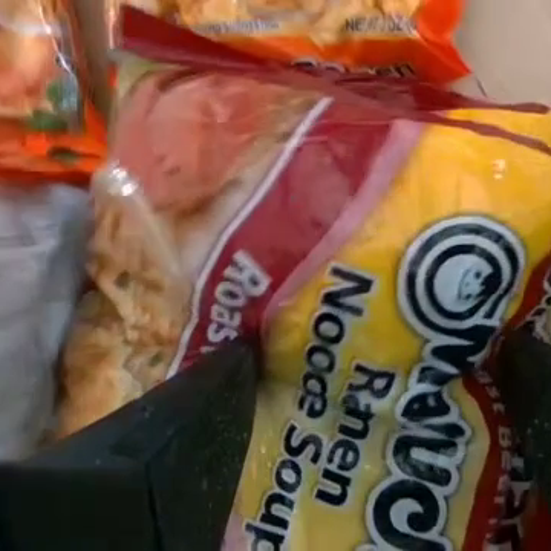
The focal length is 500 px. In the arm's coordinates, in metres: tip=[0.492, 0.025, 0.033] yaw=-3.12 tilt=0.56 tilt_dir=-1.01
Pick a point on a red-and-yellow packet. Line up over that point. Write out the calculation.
Red-and-yellow packet: at (386, 306)
Where the gripper would land: (387, 361)
Error right in the picture ~ 0.003 m
Error up in the picture ~ 0.011 m
Picture right, in the arm's axes = (cos(yaw), sin(yaw)) = (cos(-3.12), sin(-3.12)) = (-1.000, -0.022)
Picture up, in the arm's axes = (-sin(yaw), cos(yaw)) = (0.022, -1.000)
Move = error right * picture right + error up * picture up = 0.003 * (-1.000, -0.022) + 0.011 * (0.022, -1.000) = (-0.003, -0.011) m
New position = tip + move = (0.492, 0.025) + (-0.003, -0.011) = (0.489, 0.014) m
Length of the move = sqrt((-0.003)**2 + (-0.011)**2) = 0.011 m
Lined up already (within 0.02 m)? 0.011 < 0.02, so yes
